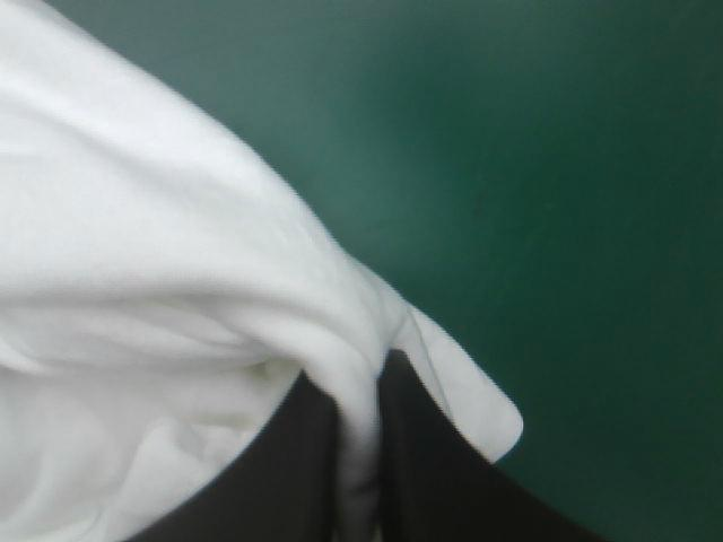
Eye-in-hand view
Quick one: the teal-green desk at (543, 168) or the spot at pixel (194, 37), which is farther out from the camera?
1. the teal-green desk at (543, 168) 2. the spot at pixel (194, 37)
1. the teal-green desk at (543, 168)
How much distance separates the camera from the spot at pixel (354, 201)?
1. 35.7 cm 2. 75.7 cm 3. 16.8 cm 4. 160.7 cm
3. 16.8 cm
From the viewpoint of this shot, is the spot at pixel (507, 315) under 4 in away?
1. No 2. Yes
1. No
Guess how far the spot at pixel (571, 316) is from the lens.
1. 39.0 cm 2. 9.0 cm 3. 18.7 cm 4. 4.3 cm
3. 18.7 cm
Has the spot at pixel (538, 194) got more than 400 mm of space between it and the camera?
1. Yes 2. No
2. No
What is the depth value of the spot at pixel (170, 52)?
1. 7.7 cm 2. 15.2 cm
2. 15.2 cm
